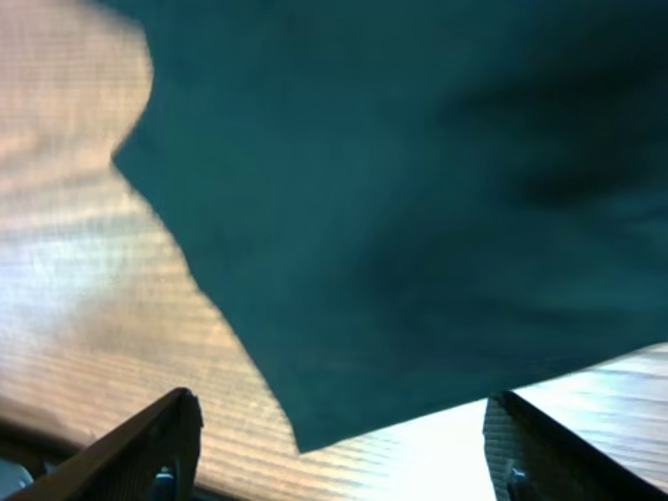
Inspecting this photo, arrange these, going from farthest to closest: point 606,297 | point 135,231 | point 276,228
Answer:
point 135,231 → point 276,228 → point 606,297

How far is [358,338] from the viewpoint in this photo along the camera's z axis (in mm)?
185

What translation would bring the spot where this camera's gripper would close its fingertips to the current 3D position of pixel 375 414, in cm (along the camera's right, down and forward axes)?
(1.7, 3.7, 10.2)

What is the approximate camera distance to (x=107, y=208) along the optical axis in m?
0.21

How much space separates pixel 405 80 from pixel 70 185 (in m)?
0.16

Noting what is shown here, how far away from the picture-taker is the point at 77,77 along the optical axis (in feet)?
0.61

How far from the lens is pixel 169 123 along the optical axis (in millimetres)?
179

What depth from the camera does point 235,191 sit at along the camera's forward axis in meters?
0.18

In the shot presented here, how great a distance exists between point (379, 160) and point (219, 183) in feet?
0.22

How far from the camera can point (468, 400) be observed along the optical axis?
0.581 ft

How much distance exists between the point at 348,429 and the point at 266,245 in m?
0.09

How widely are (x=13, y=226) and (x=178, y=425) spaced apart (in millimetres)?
213

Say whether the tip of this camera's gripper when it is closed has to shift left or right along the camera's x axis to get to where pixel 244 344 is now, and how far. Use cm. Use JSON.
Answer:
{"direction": "left", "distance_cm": 4.3}

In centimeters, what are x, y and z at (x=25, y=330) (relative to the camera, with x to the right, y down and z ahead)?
(-18.6, 4.8, 27.4)

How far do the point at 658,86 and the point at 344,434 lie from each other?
0.583ft

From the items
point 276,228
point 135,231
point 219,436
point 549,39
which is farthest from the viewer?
point 219,436

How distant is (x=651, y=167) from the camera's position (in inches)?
4.92

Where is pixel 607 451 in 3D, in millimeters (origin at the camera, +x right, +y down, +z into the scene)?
(101, 74, 163)

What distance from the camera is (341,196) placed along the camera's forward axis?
6.45 inches

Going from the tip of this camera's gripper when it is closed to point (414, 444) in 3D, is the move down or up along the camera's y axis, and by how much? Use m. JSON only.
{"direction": "down", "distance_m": 0.050}

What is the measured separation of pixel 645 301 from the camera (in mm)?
139

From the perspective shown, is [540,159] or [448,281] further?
[448,281]

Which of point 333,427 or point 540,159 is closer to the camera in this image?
point 540,159

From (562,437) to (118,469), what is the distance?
66 millimetres

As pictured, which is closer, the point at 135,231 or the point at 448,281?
the point at 448,281

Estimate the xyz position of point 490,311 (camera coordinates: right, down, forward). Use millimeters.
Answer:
(56, 21, 159)

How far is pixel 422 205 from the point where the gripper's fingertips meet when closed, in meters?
0.08
